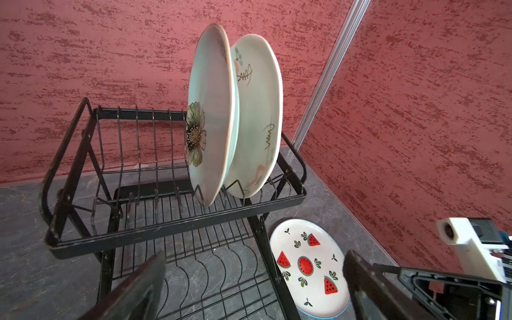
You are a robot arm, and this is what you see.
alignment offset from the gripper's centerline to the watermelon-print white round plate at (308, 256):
right by 138 millimetres, down by 312 millimetres
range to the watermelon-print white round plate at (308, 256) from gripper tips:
414 millimetres
